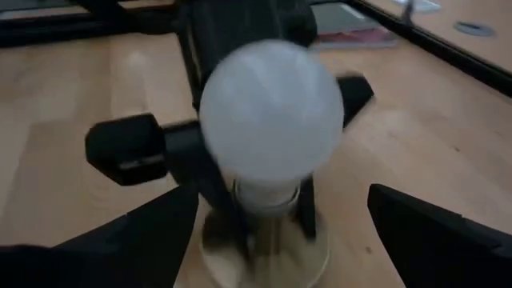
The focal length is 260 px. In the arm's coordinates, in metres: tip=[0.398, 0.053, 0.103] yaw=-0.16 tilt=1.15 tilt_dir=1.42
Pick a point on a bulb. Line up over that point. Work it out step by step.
Bulb: at (270, 114)
Going straight down, the gripper lands at: (275, 269)
Offset right in the image: about -0.007 m
Offset up in the image: about 0.003 m
Image right, in the arm's axes = (cos(yaw), sin(yaw)) = (cos(-0.16), sin(-0.16)) = (0.987, -0.159)
Image up, in the arm's axes = (-sin(yaw), cos(yaw)) = (0.159, 0.987)
Move = offset right * image right + offset up * image up = -0.007 * (0.987, -0.159) + 0.003 * (0.159, 0.987) = (-0.006, 0.004) m
Goal = tip + move = (0.398, 0.053) + (-0.006, 0.004) = (0.392, 0.057) m
Length of the move = sqrt((-0.006)^2 + 0.004^2) = 0.007 m
Lined up before moving (within 0.02 m)? 0.007 < 0.02, so yes
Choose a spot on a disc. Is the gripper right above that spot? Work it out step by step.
Disc: at (286, 263)
Going straight down, the gripper lands at: (275, 269)
Offset right in the image: about 0.007 m
Offset up in the image: about 0.004 m
Image right, in the arm's axes = (cos(yaw), sin(yaw)) = (cos(-0.16), sin(-0.16)) = (0.987, -0.159)
Image up, in the arm's axes = (-sin(yaw), cos(yaw)) = (0.159, 0.987)
Move = offset right * image right + offset up * image up = 0.007 * (0.987, -0.159) + 0.004 * (0.159, 0.987) = (0.008, 0.003) m
Goal = tip + move = (0.398, 0.053) + (0.008, 0.003) = (0.406, 0.056) m
Length of the move = sqrt(0.008^2 + 0.003^2) = 0.009 m
Lined up (within 0.02 m)? 0.009 < 0.02, so yes
